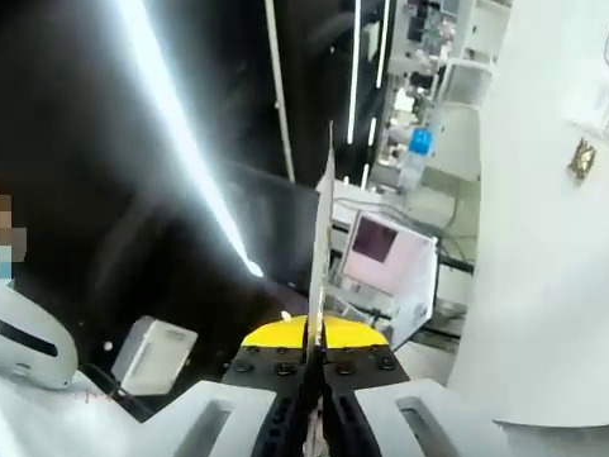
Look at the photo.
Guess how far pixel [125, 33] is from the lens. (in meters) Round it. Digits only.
1.22
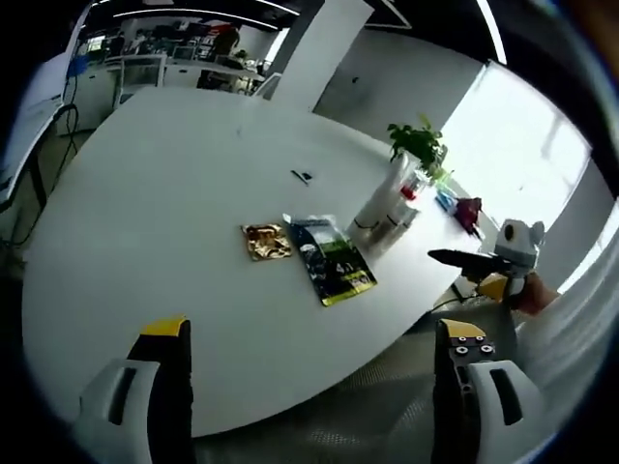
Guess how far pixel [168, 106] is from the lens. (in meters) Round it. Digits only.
0.46
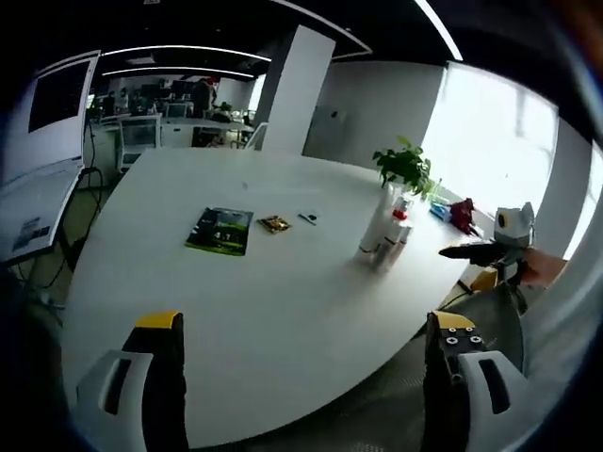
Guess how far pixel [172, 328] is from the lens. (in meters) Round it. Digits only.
0.08
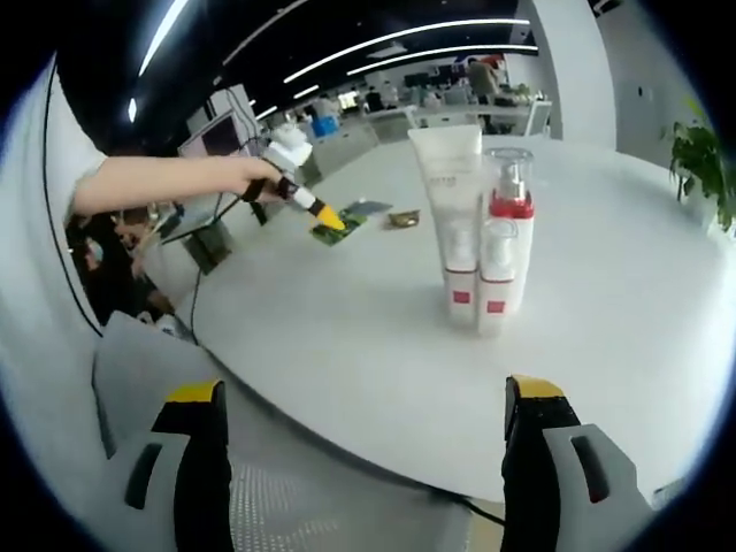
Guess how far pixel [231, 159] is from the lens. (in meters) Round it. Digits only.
0.30
